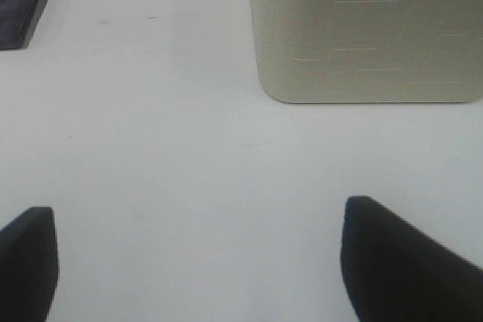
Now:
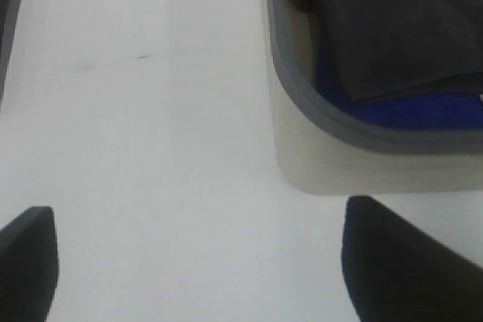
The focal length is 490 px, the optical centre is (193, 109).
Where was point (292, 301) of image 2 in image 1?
[271, 175]
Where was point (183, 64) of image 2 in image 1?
[183, 23]
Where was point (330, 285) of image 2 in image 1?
[305, 164]
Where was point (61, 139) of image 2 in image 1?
[78, 65]
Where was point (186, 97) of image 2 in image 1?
[185, 42]
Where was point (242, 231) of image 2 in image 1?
[230, 127]
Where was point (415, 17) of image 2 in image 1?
out of view
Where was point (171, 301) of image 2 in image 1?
[165, 174]
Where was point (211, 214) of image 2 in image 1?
[203, 116]
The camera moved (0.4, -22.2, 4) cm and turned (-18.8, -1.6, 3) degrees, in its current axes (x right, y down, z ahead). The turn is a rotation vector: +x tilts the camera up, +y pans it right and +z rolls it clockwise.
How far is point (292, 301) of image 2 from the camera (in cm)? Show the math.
Match in image 1: (271, 175)
Lens distortion: small
Corrected for the turn = (271, 175) rotated by (18.8, 1.6, -3) degrees = (285, 8)
Shift in y = 8 − 301 = -293 px
Pixels from centre = 8 − 109 = -101 px
Depth = (focal length × move down − pixels from centre × move ahead) / shift = (490 × (-22.2) − (-101) × 4) / (-293) = (-10878 − (-404)) / (-293) = -10474 / (-293) = 35.7 cm
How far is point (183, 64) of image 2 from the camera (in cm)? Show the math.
Match in image 1: (183, 23)
Lens distortion: small
Corrected for the turn = (183, 23) rotated by (18.8, 1.6, -3) degrees = (187, -159)
Shift in y = -159 − 64 = -223 px
Pixels from centre = -159 − 109 = -268 px
Depth = (focal length × move down − pixels from centre × move ahead) / shift = (490 × (-22.2) − (-268) × 4) / (-223) = (-10878 − (-1072)) / (-223) = -9806 / (-223) = 44.0 cm
